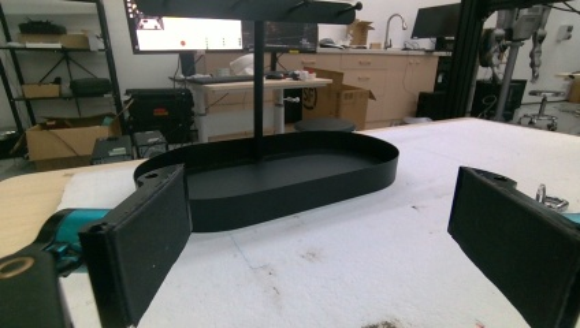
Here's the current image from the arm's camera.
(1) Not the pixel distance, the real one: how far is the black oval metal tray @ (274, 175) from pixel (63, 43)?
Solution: My estimate is 276.6cm.
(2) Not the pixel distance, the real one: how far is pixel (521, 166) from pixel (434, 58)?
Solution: My estimate is 333.5cm.
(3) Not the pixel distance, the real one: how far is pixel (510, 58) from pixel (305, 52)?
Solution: My estimate is 254.1cm.
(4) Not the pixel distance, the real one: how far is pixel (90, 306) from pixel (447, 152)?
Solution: My estimate is 46.2cm.
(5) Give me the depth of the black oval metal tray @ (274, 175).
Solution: Its depth is about 35.2cm.
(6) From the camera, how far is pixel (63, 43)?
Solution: It's 228.2cm away.
